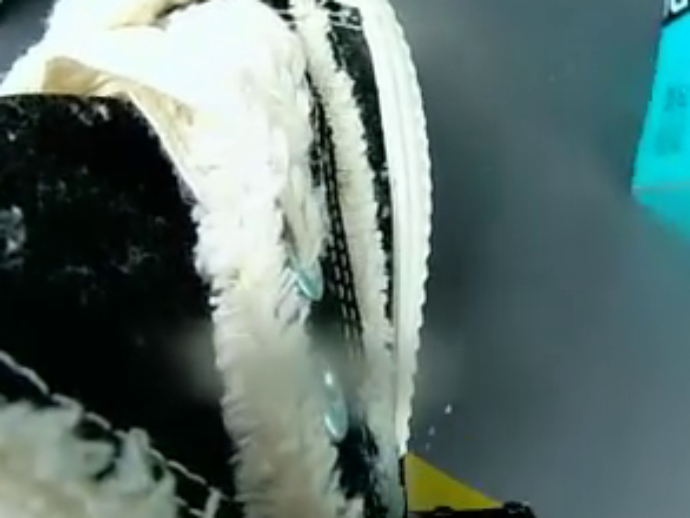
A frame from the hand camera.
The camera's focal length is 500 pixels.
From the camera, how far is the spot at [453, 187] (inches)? 9.4 in.
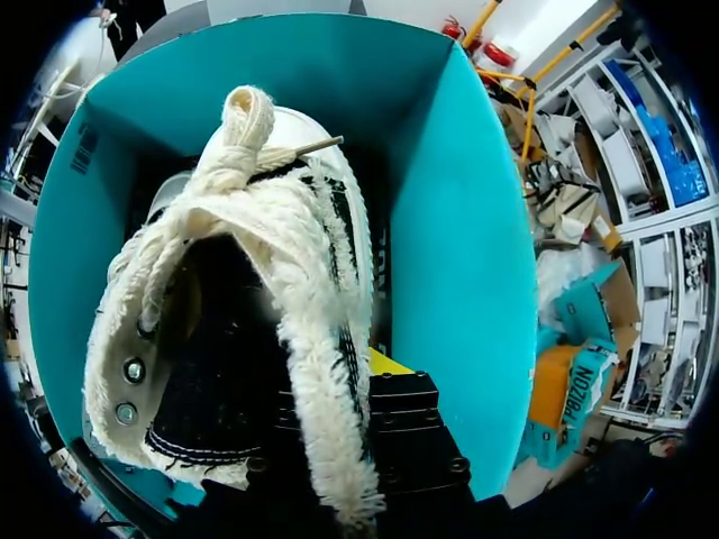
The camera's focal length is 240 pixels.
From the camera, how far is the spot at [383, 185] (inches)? 8.7 in.
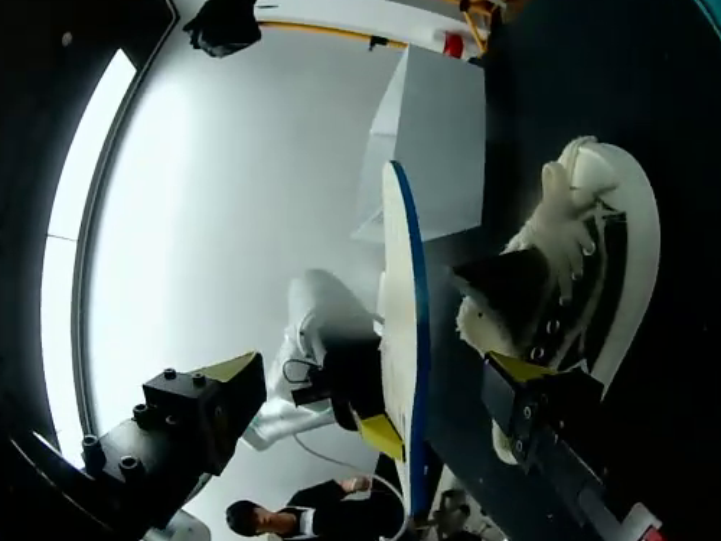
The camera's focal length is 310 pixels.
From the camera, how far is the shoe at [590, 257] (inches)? 5.7 in.
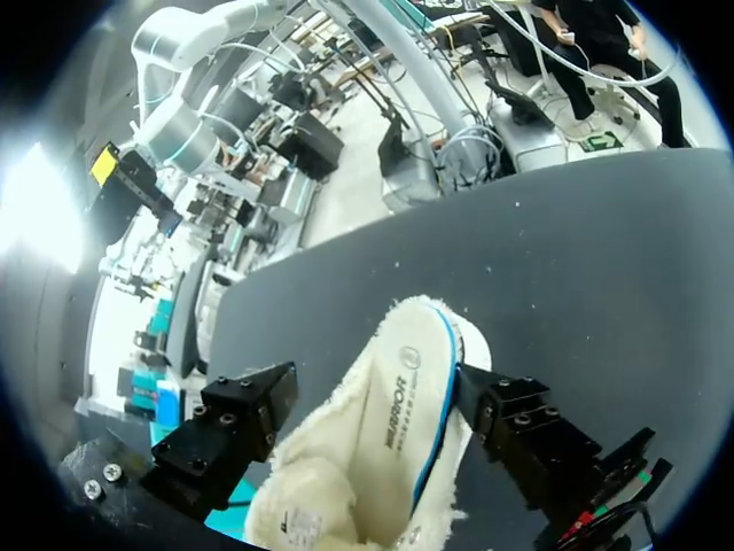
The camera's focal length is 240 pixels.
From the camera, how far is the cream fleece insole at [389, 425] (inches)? 4.7 in.
